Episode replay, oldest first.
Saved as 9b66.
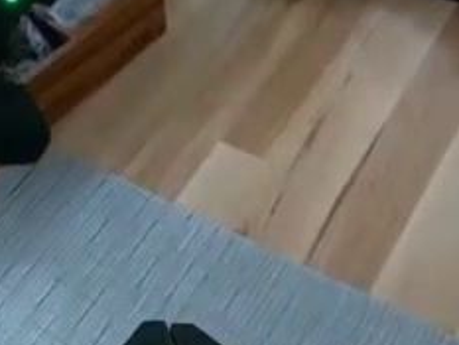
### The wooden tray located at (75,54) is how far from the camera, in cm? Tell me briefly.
It's 46.0 centimeters away.

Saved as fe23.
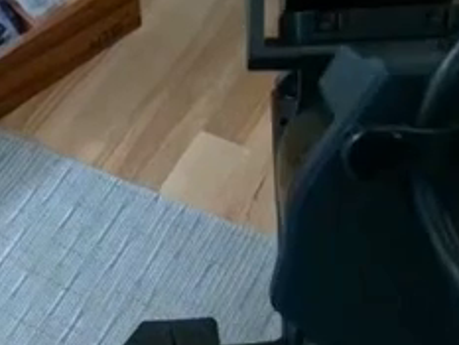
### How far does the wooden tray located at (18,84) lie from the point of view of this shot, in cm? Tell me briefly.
I'd say 45.9 centimeters.

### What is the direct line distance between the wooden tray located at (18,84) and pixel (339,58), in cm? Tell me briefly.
About 32.5 centimeters.

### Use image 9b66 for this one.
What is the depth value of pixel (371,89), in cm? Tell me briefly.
Maybe 48.5 centimeters.

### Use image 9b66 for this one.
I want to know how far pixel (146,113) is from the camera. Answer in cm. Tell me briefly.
Somewhere near 47.1 centimeters.

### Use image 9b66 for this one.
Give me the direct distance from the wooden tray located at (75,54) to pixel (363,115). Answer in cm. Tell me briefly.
I get 20.7 centimeters.

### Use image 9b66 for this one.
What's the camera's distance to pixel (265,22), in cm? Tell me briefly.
It's roughly 52.9 centimeters from the lens.

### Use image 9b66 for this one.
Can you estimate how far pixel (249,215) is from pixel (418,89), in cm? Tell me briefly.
About 16.0 centimeters.

